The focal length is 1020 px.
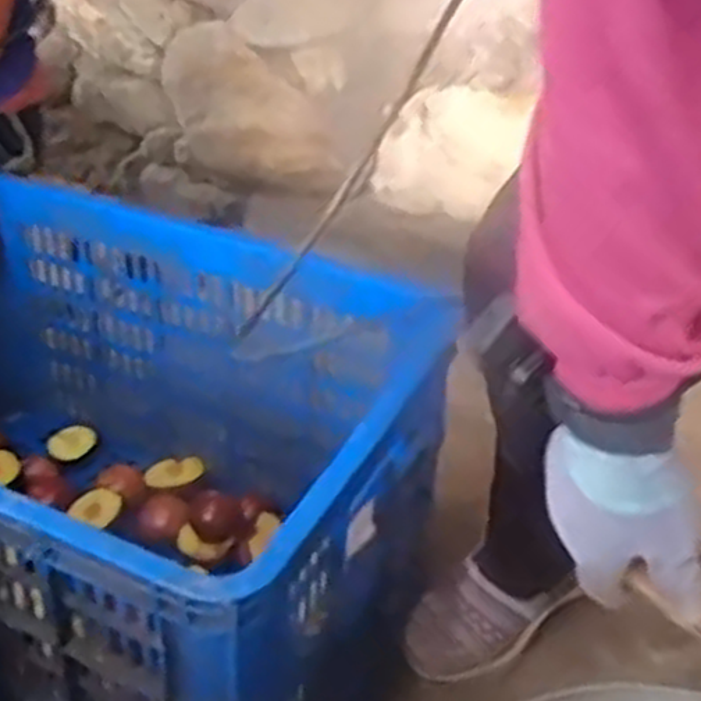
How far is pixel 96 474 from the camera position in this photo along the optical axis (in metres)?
1.052

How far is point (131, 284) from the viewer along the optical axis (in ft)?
3.314

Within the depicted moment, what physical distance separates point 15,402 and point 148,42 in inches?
24.58

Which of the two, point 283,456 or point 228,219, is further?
point 228,219

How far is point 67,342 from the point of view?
1062 millimetres

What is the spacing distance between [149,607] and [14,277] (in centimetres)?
58.6

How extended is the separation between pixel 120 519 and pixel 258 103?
0.640 meters

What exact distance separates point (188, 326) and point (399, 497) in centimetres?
29.0

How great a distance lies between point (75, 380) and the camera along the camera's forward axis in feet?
3.567

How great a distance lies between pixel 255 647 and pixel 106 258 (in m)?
0.516

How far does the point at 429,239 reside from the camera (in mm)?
1302

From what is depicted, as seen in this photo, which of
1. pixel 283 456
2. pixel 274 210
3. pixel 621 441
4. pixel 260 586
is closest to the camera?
pixel 621 441

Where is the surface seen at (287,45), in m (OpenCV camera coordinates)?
(-0.080, -0.387, 1.278)

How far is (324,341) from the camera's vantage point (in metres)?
0.912

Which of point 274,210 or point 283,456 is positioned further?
point 274,210

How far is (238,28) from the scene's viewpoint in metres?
1.325

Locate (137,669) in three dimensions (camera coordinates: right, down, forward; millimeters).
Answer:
(-136, 203, 649)

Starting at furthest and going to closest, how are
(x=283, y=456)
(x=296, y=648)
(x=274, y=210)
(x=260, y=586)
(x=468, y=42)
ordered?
(x=274, y=210) → (x=468, y=42) → (x=283, y=456) → (x=296, y=648) → (x=260, y=586)

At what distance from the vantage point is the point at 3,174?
1.006 metres

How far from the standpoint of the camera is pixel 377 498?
0.770 m

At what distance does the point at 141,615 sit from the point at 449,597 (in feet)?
1.289

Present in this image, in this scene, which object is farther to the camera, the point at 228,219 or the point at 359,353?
the point at 228,219

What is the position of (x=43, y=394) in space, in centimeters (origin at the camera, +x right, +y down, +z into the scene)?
(-35.6, 5.2, 115.8)
